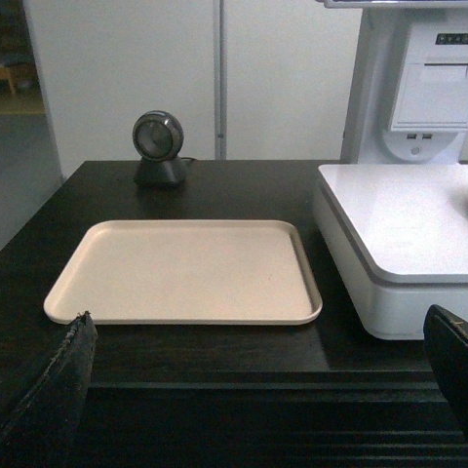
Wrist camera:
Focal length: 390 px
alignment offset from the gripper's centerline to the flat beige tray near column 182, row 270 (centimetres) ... left 5.6 and down 21.3
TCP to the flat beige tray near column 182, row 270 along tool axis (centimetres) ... 33.7
